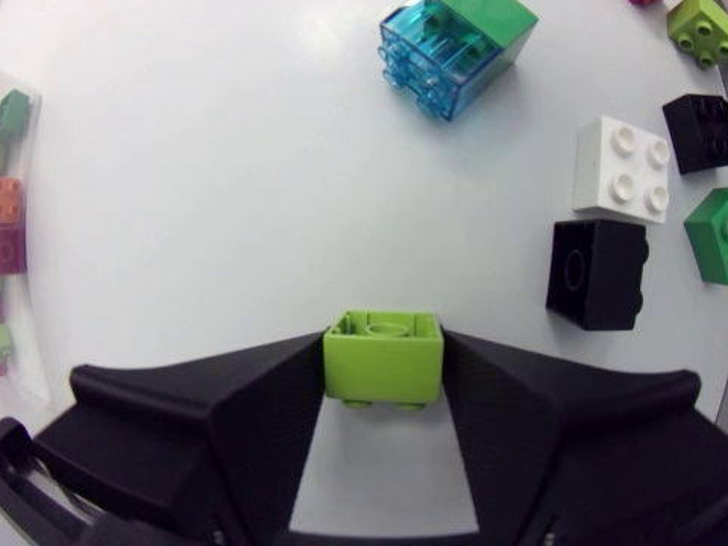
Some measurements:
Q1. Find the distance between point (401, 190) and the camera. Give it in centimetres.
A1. 11.3 cm or so.

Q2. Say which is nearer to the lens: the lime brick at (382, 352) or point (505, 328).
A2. The lime brick at (382, 352) is closest.

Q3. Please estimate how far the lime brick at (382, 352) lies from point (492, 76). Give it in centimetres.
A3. Best guess: 9.3 cm.

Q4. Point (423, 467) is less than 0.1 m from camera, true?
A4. No

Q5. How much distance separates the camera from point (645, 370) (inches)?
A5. Roughly 4.2 in from the viewpoint.

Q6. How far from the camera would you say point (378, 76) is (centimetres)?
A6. It's about 10.9 cm away.

